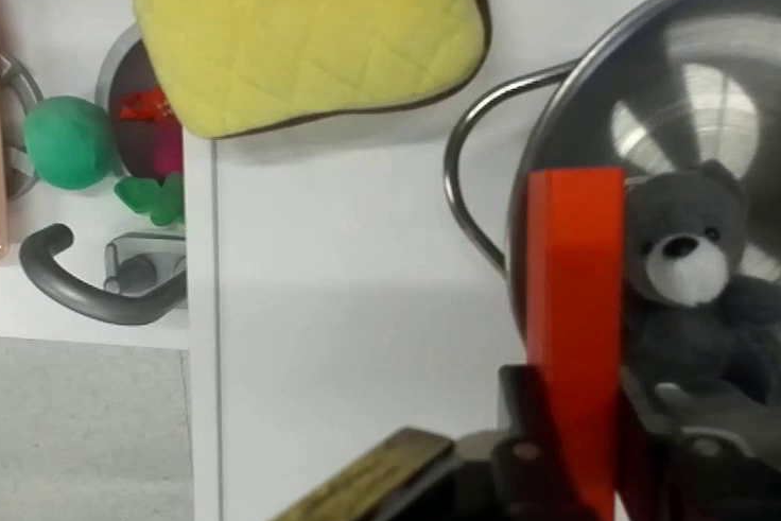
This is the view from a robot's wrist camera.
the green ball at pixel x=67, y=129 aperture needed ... 2.3 in.
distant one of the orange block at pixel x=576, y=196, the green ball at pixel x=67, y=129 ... The green ball.
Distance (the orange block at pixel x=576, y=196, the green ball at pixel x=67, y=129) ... 20.2 in.
